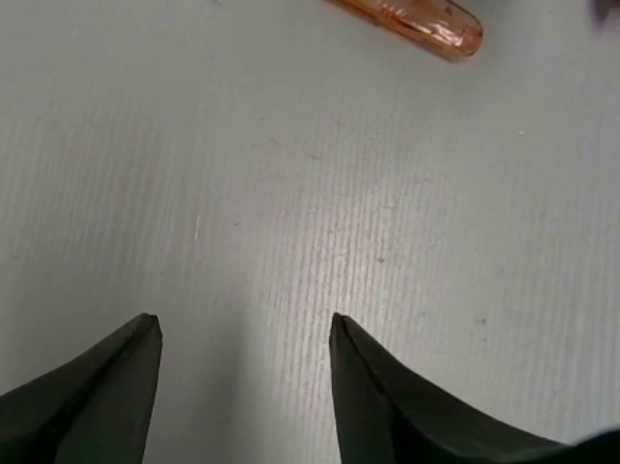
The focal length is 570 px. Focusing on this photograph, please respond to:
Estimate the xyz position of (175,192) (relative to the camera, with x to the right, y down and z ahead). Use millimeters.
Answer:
(-59, -17, 247)

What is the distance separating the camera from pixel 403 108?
0.268 m

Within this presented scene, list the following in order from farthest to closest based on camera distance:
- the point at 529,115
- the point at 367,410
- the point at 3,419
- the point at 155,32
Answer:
the point at 529,115 > the point at 155,32 > the point at 367,410 > the point at 3,419

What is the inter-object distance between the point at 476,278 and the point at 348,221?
64 mm

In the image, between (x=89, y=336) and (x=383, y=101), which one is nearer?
(x=89, y=336)

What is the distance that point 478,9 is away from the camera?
0.922 feet

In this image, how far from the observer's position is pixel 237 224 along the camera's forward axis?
24.9 cm

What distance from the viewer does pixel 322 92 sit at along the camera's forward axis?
264 mm

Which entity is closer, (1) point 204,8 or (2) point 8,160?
(2) point 8,160

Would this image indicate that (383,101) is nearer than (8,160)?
No

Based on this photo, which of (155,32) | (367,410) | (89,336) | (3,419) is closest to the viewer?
(3,419)

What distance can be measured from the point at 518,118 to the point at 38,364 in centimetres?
24.2

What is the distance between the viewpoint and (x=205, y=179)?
25.0 centimetres

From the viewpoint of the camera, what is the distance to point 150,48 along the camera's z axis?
0.837 ft

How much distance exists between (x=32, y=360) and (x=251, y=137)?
5.28 inches

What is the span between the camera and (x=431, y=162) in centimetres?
26.7

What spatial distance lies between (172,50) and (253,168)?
65 mm

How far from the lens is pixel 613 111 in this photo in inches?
11.17

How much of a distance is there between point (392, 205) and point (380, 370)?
6.35 inches

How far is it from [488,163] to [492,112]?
0.080ft

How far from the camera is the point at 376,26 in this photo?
0.272 meters

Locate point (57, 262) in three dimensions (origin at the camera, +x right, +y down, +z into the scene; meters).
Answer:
(-0.108, 0.013, 0.236)

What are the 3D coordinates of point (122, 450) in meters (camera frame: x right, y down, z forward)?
(-0.037, 0.044, 0.109)
